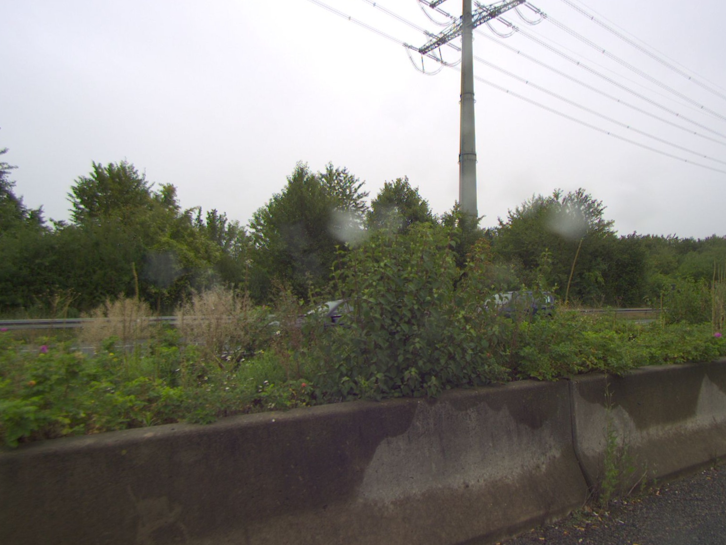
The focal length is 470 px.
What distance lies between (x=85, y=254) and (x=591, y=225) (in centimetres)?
3346

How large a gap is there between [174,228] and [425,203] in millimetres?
22848

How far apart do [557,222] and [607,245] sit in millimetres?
6406

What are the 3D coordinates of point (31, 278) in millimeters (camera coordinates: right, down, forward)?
(-13529, 247, 19098)

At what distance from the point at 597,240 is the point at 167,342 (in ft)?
132

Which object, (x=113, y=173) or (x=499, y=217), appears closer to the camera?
(x=113, y=173)

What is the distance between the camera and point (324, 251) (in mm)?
26008

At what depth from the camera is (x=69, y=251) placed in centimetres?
2008

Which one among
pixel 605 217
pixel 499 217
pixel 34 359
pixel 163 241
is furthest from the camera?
pixel 499 217

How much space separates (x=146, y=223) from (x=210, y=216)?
6.40m

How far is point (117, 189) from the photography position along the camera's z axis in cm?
2755

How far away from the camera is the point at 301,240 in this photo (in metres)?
25.7

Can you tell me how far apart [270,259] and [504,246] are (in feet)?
77.8

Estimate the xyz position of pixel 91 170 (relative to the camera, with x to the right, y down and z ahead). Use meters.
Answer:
(-16.30, -5.84, 28.17)

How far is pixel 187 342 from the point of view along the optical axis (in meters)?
3.53

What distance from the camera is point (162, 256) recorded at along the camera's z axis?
21499 mm

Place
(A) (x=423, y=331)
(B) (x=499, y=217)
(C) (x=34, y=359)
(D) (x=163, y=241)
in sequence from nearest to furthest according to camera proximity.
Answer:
(A) (x=423, y=331) → (C) (x=34, y=359) → (D) (x=163, y=241) → (B) (x=499, y=217)

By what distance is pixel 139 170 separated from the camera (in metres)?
29.4

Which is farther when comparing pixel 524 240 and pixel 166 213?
pixel 524 240

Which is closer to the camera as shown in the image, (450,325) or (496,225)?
(450,325)

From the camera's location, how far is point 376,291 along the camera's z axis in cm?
301

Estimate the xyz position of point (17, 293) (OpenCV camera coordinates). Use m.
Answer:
(-13.83, 0.80, 18.74)

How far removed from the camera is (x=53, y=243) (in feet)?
64.7
